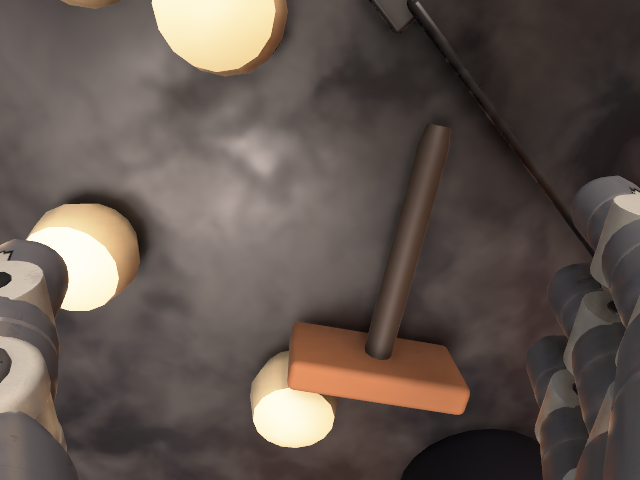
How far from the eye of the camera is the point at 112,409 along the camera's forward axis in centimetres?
32.0

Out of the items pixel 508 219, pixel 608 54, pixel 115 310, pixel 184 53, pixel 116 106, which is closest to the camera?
pixel 184 53

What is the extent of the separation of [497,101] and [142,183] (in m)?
0.184

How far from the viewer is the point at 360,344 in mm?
279

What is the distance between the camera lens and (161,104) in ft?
0.771

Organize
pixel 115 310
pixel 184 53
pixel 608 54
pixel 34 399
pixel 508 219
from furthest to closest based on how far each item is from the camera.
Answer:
pixel 115 310
pixel 508 219
pixel 608 54
pixel 184 53
pixel 34 399

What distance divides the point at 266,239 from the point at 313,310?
55 millimetres

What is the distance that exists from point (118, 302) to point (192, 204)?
0.266 feet

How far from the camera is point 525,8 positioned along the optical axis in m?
0.205

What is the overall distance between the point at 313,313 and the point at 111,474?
8.04 inches

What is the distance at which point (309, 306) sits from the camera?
288mm

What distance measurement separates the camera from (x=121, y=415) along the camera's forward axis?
32.3 centimetres

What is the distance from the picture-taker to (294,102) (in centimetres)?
23.6

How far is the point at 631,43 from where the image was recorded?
8.34 inches

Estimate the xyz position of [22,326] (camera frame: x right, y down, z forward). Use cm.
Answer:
(-7.0, 2.0, 11.1)

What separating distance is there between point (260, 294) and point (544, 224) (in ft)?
0.553

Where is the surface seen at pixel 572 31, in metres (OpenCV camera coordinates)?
(0.112, -0.092, 0.209)

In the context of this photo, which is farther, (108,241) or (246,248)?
(246,248)

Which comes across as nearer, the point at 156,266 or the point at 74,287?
the point at 74,287

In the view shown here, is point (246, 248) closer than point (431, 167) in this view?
No

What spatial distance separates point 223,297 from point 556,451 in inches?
7.82

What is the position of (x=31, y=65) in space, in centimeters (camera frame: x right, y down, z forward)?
(-13.8, -8.4, 22.6)

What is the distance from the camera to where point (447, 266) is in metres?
0.277
